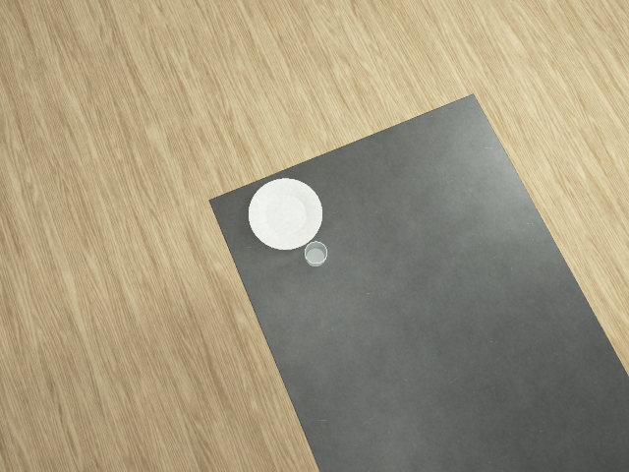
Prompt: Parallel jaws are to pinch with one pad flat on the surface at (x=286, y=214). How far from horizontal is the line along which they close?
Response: ~90 deg

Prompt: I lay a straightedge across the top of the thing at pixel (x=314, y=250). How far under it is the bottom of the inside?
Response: ~2 in

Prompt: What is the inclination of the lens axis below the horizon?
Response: ~76 deg

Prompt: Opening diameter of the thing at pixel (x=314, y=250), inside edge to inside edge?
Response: ~2 in

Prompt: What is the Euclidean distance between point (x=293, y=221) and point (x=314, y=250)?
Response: ~3 in

